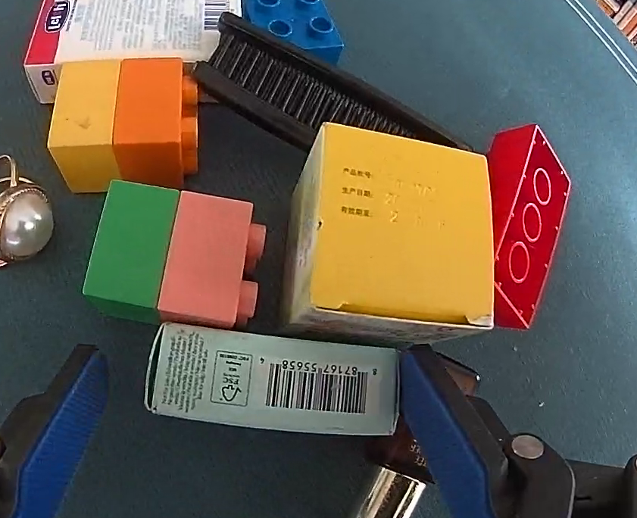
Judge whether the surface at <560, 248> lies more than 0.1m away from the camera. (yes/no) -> yes
